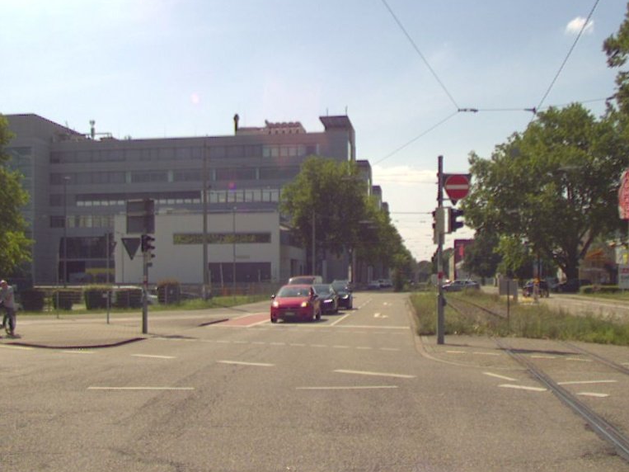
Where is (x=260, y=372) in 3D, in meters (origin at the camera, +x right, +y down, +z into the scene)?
(-0.93, 2.24, 13.70)

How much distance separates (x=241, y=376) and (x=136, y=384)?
1.81m

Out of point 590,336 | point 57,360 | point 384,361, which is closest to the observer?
point 384,361

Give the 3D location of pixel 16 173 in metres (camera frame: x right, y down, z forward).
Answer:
(-20.62, -4.14, 55.93)

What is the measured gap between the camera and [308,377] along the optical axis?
13106 millimetres

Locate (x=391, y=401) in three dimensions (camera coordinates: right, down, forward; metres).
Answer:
(0.95, 2.02, 10.29)

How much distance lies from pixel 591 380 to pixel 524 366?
224 centimetres

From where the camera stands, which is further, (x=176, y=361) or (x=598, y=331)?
(x=598, y=331)

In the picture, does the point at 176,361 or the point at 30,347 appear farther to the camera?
the point at 30,347

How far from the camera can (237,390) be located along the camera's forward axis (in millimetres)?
11507

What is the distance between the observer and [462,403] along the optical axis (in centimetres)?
1014

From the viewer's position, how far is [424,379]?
40.8ft

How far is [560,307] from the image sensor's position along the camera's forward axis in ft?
79.8

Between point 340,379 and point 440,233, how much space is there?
731 centimetres

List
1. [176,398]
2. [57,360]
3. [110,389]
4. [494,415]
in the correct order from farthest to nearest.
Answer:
[57,360]
[110,389]
[176,398]
[494,415]

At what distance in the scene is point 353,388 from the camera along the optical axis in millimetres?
11597

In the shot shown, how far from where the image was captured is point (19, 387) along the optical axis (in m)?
11.9

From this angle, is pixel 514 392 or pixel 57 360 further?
pixel 57 360

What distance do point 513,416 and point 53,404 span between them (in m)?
5.48

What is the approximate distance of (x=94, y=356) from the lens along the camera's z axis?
18.4m

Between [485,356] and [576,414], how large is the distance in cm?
714

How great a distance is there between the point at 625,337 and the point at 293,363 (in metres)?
8.71

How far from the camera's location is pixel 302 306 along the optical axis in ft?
105
